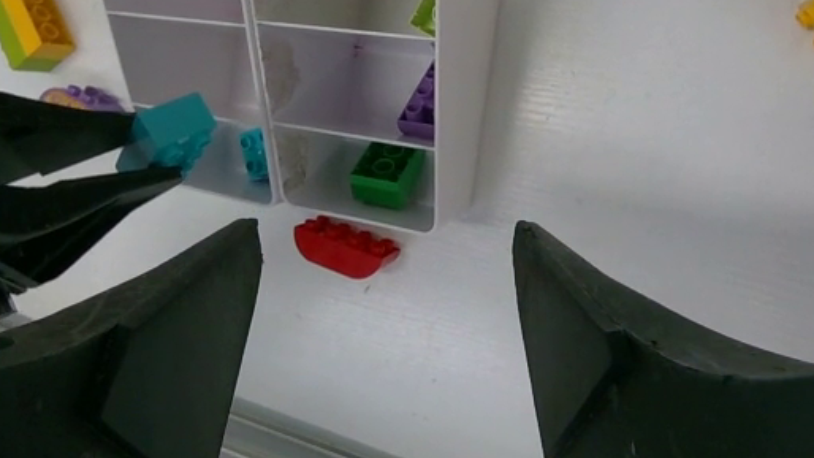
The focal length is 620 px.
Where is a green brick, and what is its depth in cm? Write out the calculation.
Pixel: (385, 175)
Edge pixels: (353, 170), (417, 180)
Span in the image = sqrt((417 - 353)**2 + (180 - 170)**2) = 65 px
Real span ~ 3.9 cm
Depth = focal length * real span / span in the image = 620 * 3.9 / 65 = 37.2 cm
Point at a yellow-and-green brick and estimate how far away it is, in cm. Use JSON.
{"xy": [22, 10], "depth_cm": 47.1}
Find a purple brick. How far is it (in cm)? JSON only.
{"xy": [417, 119], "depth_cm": 33.9}
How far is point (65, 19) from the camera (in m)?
0.496
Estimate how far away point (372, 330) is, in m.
0.416
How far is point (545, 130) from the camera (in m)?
0.369
